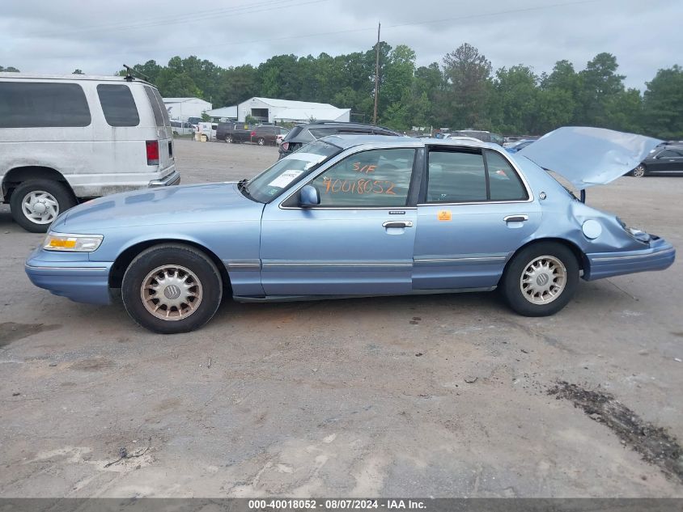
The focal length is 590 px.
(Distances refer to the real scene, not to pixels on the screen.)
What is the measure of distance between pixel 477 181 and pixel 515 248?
654 mm

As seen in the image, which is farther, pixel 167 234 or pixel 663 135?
pixel 663 135

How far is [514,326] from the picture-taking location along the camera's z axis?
16.7 feet

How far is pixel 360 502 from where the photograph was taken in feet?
9.20

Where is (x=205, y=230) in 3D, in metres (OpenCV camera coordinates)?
(-1.04, -0.20, 4.56)

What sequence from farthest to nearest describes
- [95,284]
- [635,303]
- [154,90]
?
[154,90]
[635,303]
[95,284]

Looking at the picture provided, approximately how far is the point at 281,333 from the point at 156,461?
6.03 ft

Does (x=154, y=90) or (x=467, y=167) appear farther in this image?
(x=154, y=90)

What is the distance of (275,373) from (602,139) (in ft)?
12.8

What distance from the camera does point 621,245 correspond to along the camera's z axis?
210 inches

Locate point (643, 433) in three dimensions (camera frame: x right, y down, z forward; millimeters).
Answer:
(1764, 1039, 3466)

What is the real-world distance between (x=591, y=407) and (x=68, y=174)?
7103 mm

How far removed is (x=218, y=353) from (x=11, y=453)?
156cm

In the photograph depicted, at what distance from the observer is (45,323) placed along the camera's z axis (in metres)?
4.92

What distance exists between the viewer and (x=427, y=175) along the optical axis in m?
4.99

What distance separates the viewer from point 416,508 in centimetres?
279

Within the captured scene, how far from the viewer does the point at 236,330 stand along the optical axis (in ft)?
15.9

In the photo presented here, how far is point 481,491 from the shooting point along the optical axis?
114 inches

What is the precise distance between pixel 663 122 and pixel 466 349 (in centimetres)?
6735

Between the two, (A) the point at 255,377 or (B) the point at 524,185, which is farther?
(B) the point at 524,185

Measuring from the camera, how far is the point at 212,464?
3060 millimetres

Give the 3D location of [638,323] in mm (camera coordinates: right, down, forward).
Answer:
(2648, 600, 5303)

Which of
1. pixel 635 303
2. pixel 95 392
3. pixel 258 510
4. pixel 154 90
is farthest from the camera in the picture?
pixel 154 90
